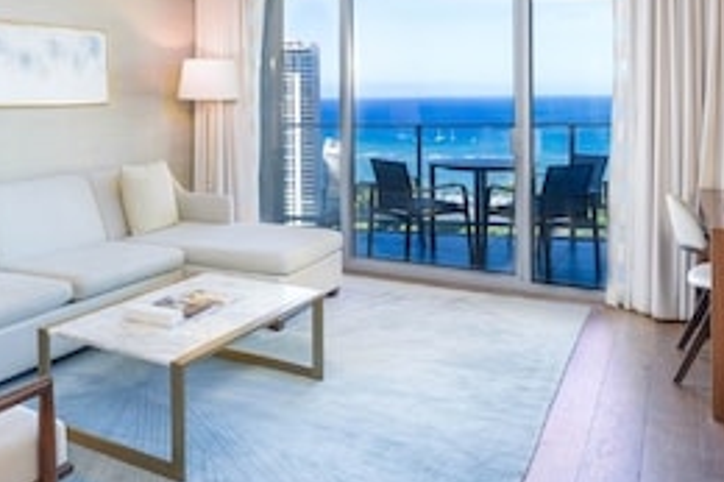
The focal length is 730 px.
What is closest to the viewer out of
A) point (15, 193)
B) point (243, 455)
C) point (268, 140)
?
point (243, 455)

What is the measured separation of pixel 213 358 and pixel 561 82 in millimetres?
2844

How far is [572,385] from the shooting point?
3.67 metres

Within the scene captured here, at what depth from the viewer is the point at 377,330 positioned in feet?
14.0

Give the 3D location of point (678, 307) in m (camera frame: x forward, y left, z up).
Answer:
(4.73, -1.75, -0.31)

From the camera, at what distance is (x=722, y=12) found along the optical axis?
4327mm

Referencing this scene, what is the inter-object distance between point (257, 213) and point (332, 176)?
67 centimetres

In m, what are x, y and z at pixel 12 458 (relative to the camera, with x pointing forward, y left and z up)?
(1.87, 0.91, -0.55)

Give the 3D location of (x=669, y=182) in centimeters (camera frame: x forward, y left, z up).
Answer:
(465, -174, 40)

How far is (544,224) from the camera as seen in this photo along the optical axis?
5.18m

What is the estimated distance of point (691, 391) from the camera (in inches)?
145

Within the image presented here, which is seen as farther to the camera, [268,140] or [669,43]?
[268,140]

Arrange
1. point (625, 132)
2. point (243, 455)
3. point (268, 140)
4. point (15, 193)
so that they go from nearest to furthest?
point (243, 455) < point (15, 193) < point (625, 132) < point (268, 140)

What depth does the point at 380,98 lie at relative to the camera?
544cm

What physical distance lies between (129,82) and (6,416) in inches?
139

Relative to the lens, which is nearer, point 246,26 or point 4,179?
point 4,179

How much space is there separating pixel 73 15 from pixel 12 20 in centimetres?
53

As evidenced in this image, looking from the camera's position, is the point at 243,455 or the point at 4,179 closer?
the point at 243,455

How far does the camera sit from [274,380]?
3491mm

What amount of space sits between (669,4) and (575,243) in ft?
6.04

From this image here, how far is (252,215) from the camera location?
5714 mm

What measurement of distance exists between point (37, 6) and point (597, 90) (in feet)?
11.7

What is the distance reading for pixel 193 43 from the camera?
568 cm
